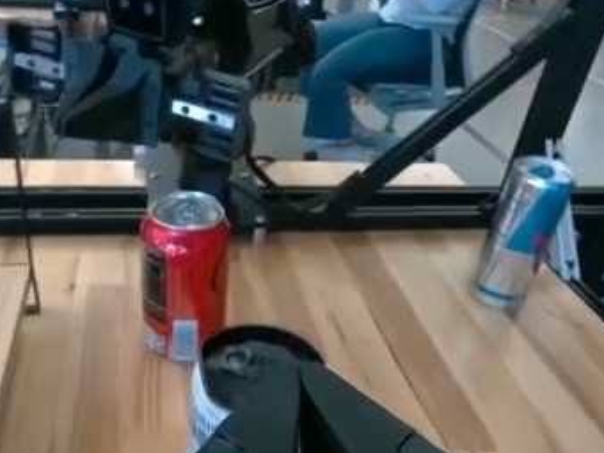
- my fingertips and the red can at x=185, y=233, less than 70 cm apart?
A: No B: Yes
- B: Yes
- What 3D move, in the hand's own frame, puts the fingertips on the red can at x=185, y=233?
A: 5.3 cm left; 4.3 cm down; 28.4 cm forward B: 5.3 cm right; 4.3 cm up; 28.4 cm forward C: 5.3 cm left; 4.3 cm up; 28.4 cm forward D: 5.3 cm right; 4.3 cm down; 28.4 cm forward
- A: 5.3 cm left; 4.3 cm down; 28.4 cm forward
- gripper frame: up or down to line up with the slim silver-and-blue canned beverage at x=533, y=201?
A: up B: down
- B: down
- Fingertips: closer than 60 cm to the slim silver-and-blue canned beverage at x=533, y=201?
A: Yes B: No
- A: Yes
